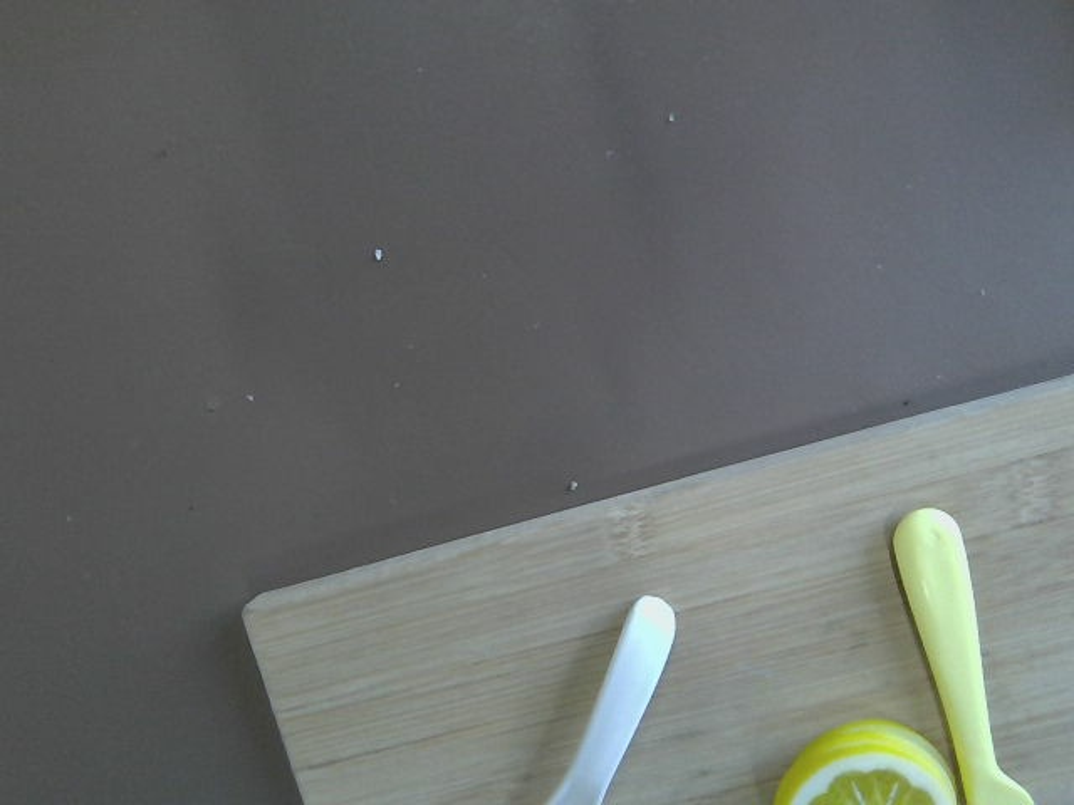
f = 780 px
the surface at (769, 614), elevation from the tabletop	0.7 inches
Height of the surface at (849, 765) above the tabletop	1.5 inches
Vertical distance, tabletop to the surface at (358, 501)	0.0 inches
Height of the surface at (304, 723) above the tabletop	0.7 inches
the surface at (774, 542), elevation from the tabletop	0.7 inches
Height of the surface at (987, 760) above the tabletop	1.0 inches
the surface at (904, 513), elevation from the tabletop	0.7 inches
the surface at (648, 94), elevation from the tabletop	0.0 inches
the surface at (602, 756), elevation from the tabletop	1.4 inches
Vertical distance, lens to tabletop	11.1 inches
